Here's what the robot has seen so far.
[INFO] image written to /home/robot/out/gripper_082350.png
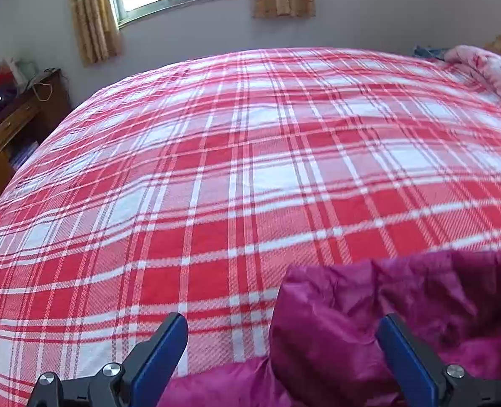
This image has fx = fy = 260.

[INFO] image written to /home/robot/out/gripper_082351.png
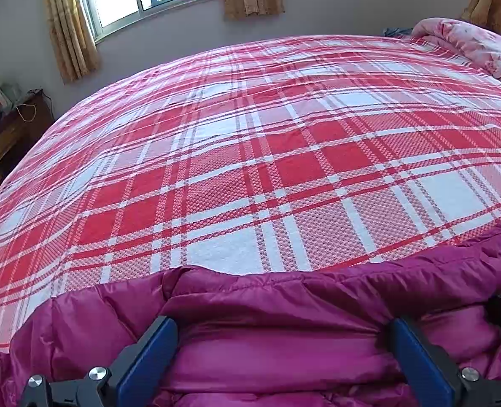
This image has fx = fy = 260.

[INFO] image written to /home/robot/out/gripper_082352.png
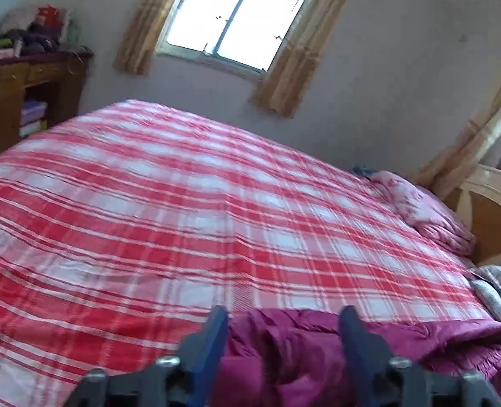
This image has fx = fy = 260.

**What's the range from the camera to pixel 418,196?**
1054 mm

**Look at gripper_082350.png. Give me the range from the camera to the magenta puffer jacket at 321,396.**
90 mm

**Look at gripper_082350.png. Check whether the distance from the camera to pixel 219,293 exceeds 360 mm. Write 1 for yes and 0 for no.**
0

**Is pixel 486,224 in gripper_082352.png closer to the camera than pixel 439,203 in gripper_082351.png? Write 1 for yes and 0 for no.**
0

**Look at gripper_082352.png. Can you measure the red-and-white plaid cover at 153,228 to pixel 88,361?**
237 mm

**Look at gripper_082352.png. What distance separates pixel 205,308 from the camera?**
288 mm

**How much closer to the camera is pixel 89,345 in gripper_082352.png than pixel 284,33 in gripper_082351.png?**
1235 mm

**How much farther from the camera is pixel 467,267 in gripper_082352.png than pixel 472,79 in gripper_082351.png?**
469 mm

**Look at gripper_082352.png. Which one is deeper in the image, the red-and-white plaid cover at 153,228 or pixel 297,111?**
Pixel 297,111

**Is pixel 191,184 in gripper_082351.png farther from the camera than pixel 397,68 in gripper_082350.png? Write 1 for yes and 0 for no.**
0

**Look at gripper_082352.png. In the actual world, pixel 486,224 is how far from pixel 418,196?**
463 mm

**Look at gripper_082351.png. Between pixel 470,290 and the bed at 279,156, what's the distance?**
159 mm

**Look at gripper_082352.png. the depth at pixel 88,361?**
171 mm

